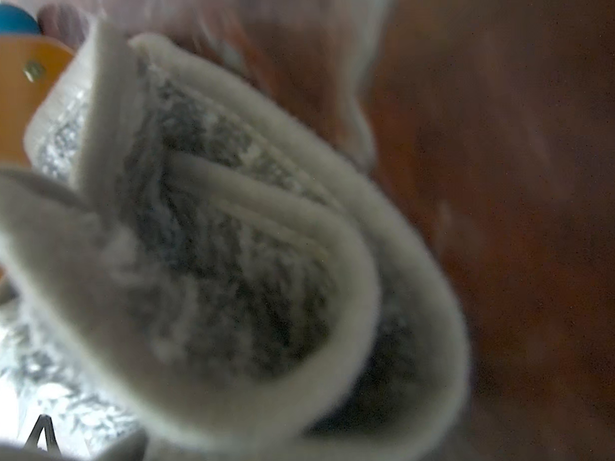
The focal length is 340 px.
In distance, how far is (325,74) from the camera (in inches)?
2.23

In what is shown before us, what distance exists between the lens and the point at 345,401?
69 mm

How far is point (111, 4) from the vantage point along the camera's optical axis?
0.284ft

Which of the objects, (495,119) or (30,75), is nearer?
(495,119)

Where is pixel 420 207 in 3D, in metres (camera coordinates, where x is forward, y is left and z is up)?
(0.056, -0.016, 0.003)

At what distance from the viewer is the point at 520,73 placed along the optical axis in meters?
0.044

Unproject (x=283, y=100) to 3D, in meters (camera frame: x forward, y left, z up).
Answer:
(0.063, 0.005, 0.023)

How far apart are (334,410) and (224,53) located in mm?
70

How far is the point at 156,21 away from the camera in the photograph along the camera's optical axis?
3.06 inches

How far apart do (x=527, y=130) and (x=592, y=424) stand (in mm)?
36

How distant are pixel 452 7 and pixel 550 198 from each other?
24 millimetres

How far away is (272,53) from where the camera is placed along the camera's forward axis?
61mm

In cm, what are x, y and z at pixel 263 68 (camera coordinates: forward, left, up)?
(6.4, 0.9, 2.9)

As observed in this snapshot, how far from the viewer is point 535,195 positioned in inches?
1.86

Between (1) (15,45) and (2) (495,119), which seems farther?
(1) (15,45)

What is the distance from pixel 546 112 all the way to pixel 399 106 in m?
0.016

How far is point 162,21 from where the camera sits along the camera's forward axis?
0.076m

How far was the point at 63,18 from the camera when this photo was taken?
0.108 m

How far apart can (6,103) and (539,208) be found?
12.5 cm

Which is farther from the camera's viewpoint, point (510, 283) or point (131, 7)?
point (131, 7)

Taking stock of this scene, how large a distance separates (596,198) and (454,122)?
0.016 m
